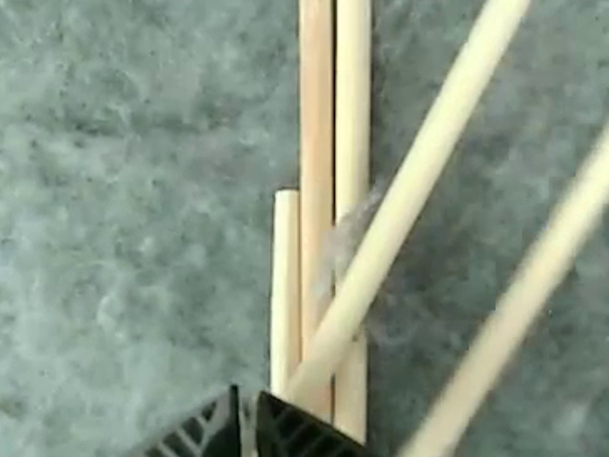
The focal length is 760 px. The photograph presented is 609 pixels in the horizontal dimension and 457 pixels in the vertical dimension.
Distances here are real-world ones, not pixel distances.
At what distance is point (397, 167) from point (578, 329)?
0.038m

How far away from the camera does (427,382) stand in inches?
4.90

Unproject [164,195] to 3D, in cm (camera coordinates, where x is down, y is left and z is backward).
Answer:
(-0.5, 2.4, -12.9)

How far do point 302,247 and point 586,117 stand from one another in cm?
4.7

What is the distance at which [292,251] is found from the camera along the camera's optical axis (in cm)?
12.6

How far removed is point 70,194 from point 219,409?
46 mm

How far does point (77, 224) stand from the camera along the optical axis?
0.433 feet

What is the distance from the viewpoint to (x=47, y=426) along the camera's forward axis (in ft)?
0.449

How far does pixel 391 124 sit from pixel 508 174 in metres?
0.020

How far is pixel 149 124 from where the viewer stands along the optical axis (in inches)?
5.03

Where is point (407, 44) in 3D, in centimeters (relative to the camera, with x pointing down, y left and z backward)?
(-2.8, -1.6, -11.9)

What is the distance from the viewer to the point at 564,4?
11.2 centimetres

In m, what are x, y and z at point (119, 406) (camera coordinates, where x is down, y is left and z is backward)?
(0.032, 0.033, -0.134)

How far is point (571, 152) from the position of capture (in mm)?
116

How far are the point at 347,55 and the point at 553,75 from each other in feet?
0.100

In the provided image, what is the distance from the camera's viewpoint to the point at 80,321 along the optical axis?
0.439 feet

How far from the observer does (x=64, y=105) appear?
130 millimetres
